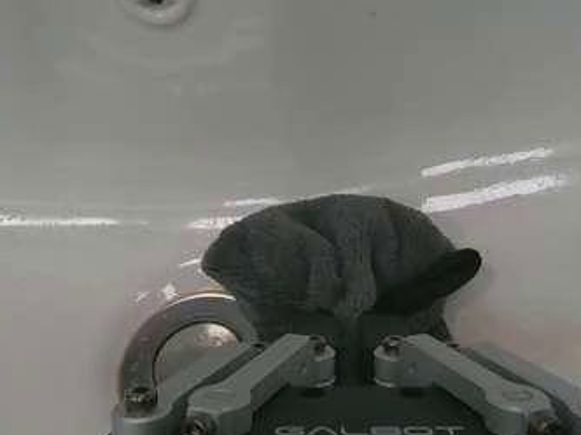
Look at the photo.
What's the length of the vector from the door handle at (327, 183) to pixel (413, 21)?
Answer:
not in this picture
